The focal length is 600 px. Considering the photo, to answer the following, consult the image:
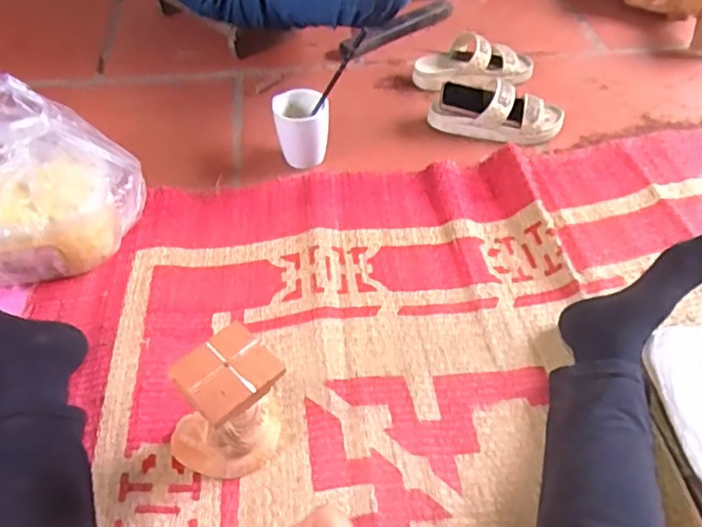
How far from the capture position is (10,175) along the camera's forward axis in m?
0.75

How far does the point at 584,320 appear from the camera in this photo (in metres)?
0.71

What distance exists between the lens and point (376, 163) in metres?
0.98

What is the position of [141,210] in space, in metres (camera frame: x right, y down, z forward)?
(-0.298, -0.076, 0.855)

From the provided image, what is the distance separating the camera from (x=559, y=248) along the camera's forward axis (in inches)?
32.14

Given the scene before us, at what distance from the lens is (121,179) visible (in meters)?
0.77

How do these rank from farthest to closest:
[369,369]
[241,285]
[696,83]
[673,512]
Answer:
[696,83] > [241,285] > [369,369] > [673,512]

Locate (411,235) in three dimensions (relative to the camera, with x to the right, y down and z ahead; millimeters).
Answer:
(87, -39, 861)

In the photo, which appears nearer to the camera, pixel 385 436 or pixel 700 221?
pixel 385 436

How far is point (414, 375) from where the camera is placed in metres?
0.71

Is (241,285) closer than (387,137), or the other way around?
(241,285)

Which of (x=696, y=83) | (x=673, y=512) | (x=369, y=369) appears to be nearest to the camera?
(x=673, y=512)

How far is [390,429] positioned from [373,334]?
12.8 centimetres

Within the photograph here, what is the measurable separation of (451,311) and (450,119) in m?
0.37

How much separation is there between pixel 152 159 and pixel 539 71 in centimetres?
73.7

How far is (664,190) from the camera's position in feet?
3.00

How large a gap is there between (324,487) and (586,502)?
253 mm

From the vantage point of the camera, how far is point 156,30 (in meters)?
1.21

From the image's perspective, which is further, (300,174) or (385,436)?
(300,174)

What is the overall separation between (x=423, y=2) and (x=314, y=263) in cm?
70.8

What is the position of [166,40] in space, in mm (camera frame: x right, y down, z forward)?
(-363, -440, 1186)

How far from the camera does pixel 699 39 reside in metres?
1.14

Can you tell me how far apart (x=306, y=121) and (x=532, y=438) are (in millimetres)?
541
